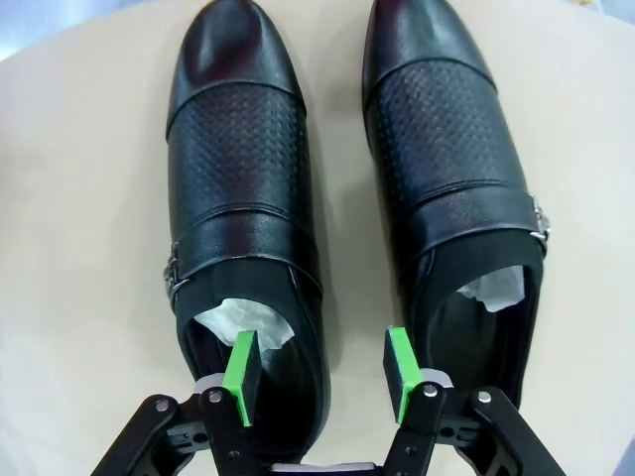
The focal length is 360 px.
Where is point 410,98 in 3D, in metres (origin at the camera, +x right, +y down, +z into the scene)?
(0.045, -0.072, 0.163)

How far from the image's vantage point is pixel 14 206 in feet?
0.753

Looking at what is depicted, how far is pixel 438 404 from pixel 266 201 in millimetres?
109

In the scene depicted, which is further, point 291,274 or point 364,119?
point 364,119

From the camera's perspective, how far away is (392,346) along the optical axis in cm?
12.1

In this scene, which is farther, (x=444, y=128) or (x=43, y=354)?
(x=43, y=354)

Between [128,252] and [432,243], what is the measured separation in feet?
0.674

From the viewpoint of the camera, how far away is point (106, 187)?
0.226 metres

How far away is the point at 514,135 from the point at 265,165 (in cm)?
17.0

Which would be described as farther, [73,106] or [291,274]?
[73,106]

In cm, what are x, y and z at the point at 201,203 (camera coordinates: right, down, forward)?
(-5.3, -1.9, 15.8)

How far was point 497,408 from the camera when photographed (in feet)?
0.284

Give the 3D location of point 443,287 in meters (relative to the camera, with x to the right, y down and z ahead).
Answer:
(0.052, 0.017, 0.141)

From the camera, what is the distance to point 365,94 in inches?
7.38

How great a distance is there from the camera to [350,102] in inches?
8.33

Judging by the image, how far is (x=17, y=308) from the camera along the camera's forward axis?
0.825 ft

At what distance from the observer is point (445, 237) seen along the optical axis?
14.4cm

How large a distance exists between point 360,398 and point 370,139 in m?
0.188

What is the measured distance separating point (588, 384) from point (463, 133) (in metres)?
0.290

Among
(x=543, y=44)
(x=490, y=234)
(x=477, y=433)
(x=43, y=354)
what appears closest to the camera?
(x=477, y=433)

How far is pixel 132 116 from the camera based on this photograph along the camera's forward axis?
0.704ft

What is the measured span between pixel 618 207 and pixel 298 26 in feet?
0.927

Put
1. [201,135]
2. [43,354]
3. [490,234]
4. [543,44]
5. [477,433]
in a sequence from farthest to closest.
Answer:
[43,354]
[543,44]
[201,135]
[490,234]
[477,433]
